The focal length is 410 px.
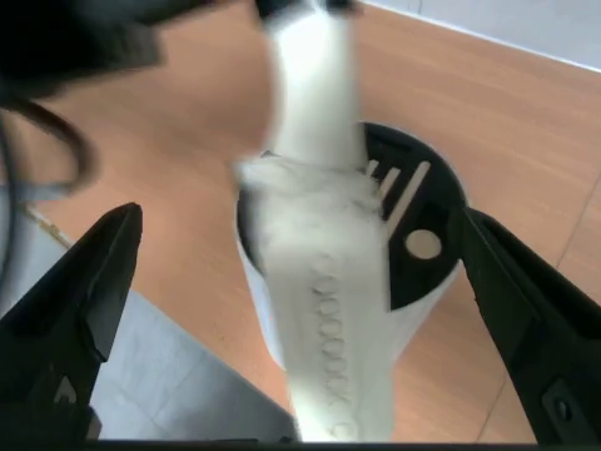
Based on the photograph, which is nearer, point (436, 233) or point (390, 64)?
point (436, 233)

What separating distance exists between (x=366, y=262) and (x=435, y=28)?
0.666 m

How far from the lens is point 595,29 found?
55.5cm

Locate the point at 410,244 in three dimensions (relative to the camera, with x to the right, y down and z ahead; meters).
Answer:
(0.062, 0.011, 0.240)

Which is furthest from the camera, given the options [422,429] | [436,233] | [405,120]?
[405,120]

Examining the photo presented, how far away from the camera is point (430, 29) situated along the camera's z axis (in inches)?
26.28

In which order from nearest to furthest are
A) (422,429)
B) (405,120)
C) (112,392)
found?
(422,429) < (405,120) < (112,392)

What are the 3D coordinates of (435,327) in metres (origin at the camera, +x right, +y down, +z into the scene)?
(0.133, 0.101, 0.420)

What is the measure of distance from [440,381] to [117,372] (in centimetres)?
111.0

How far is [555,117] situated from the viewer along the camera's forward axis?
21.60 inches

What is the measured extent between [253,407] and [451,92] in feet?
3.072

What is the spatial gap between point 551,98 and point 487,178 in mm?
166

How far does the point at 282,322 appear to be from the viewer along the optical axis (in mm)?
124

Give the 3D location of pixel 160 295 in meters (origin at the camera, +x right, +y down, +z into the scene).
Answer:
(-0.153, 0.076, 0.439)

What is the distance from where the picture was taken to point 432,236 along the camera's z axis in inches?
9.54

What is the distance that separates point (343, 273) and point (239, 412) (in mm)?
1140

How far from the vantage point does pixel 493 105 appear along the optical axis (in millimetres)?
564

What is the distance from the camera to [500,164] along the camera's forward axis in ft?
1.692

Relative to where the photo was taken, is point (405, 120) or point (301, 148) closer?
point (301, 148)

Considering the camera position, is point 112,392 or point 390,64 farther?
point 112,392

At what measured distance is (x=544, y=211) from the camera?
483 mm

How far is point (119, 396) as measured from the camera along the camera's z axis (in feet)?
3.855

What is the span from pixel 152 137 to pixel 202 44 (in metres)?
0.214
